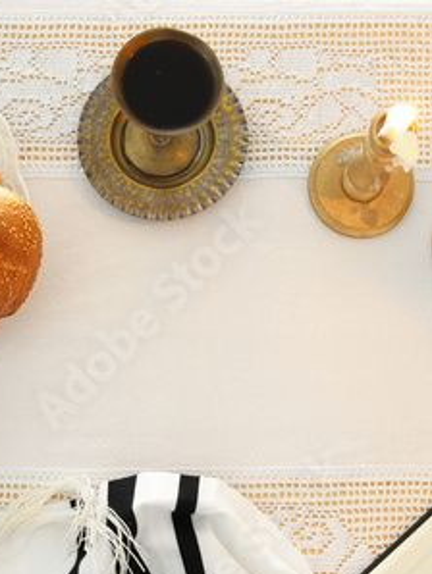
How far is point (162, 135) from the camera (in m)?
0.791
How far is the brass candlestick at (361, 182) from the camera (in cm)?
79.9
